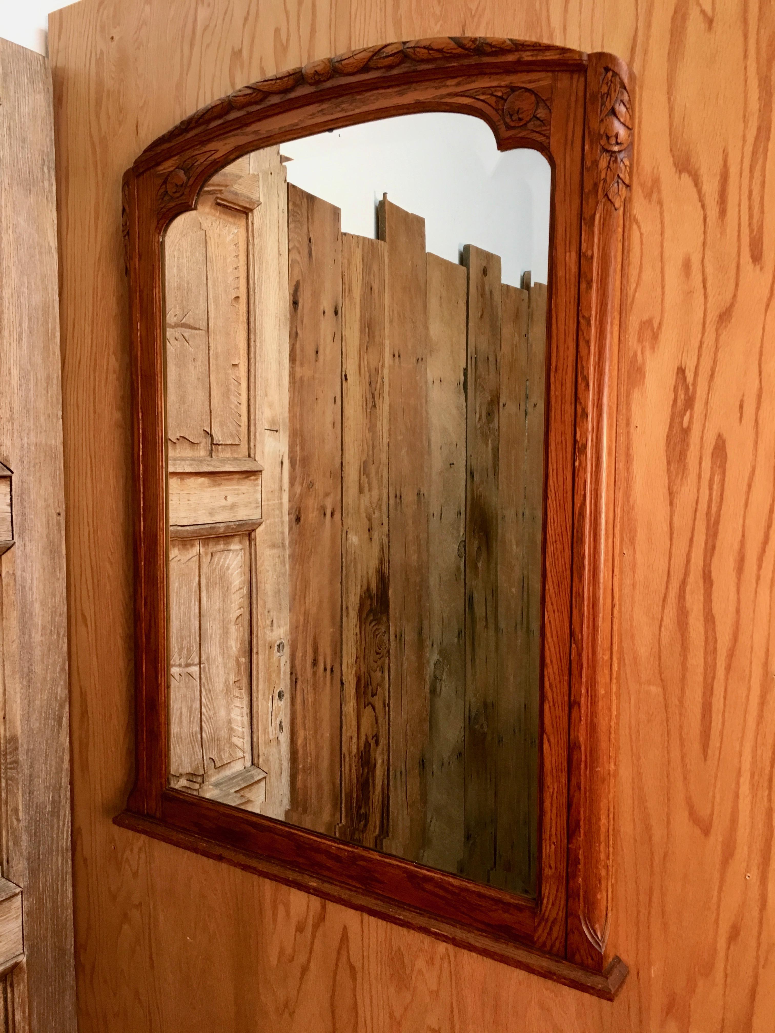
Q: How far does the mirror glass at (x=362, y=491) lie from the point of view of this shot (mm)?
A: 1668 millimetres
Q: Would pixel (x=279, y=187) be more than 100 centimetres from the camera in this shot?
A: yes
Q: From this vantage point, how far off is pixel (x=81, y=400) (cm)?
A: 195.5 centimetres
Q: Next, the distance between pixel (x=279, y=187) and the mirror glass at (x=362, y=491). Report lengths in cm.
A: 44.2 centimetres
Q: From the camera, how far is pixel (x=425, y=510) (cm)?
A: 160.4 centimetres
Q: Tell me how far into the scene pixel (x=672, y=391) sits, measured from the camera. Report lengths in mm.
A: 1429 millimetres
